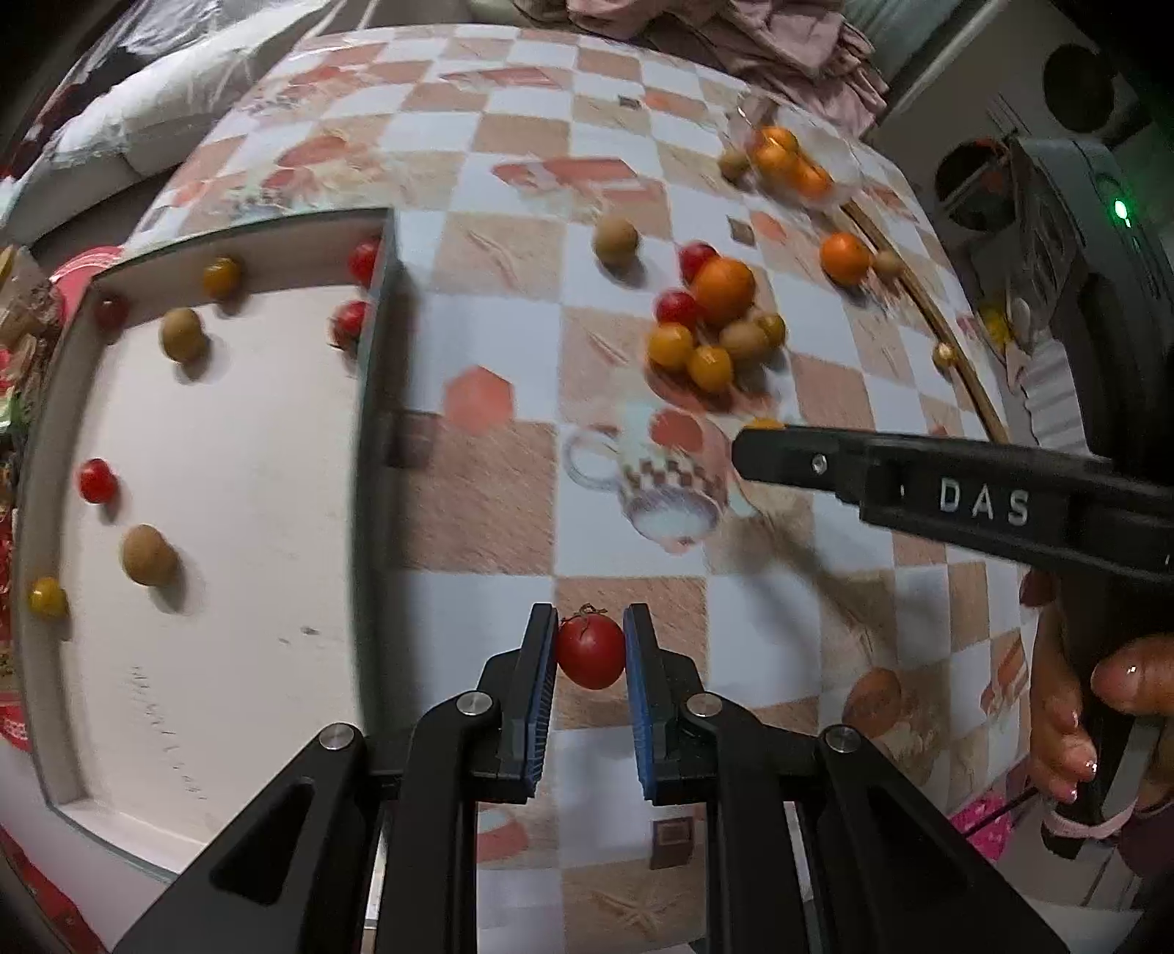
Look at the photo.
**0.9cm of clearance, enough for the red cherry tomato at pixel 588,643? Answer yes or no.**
No

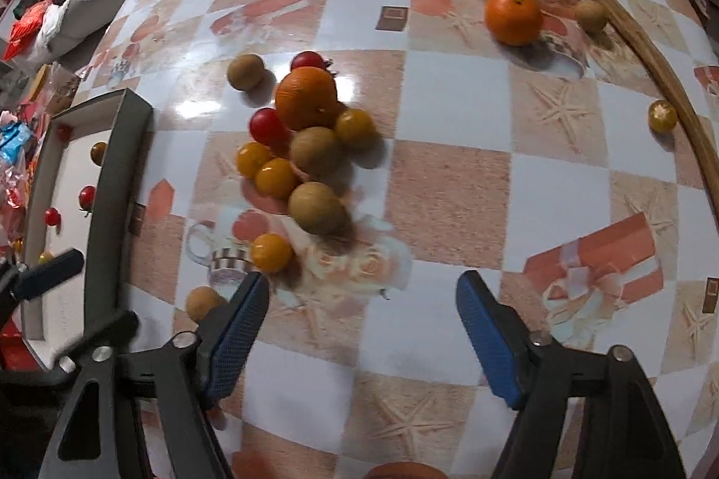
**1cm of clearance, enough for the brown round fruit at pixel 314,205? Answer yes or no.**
No

